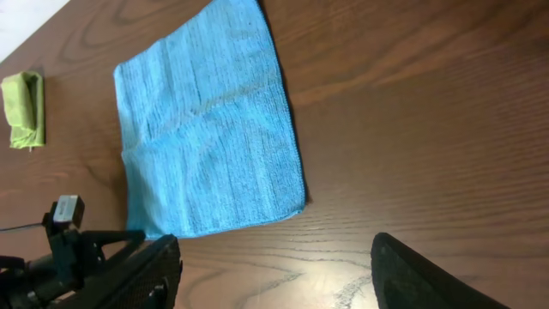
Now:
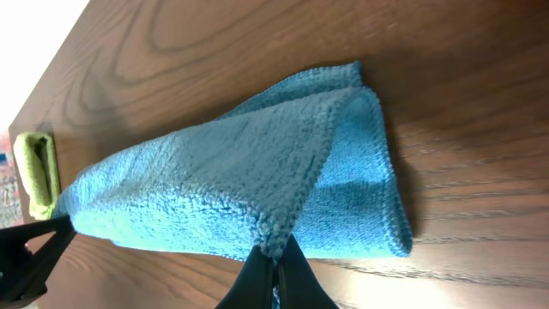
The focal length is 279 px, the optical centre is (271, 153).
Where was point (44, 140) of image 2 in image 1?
[34, 78]
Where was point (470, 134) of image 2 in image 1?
[288, 14]
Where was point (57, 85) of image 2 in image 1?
[56, 34]
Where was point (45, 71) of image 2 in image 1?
[44, 25]
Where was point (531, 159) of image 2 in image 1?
[303, 18]
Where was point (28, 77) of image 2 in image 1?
[20, 32]
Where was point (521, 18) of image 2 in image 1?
out of view
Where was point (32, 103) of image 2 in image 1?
[19, 54]
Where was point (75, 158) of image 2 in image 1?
[69, 86]
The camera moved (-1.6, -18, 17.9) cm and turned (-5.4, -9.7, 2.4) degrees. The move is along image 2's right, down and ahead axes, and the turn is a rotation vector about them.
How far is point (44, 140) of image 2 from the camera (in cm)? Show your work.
In image 1: (34, 78)
Lens distortion: small
With the camera's turn undone = (34, 78) rotated by (5.4, 9.7, -2.4) degrees = (98, 68)
Parallax in y = 68 − 140 = -72 px
Pixels from centre = 68 − 153 = -85 px
Depth = (focal length × move down − pixels from centre × move ahead) / parallax = (279 × (-18) − (-85) × 17.9) / (-72) = (-5022 − (-1521.5)) / (-72) = -3500.5 / (-72) = 48.6 cm
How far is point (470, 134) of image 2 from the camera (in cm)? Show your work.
In image 1: (288, 14)
Lens distortion: small
With the camera's turn undone = (288, 14) rotated by (5.4, 9.7, -2.4) degrees = (332, -26)
Parallax in y = -26 − 134 = -160 px
Pixels from centre = -26 − 153 = -179 px
Depth = (focal length × move down − pixels from centre × move ahead) / parallax = (279 × (-18) − (-179) × 17.9) / (-160) = (-5022 − (-3204.1)) / (-160) = -1817.9 / (-160) = 11.4 cm
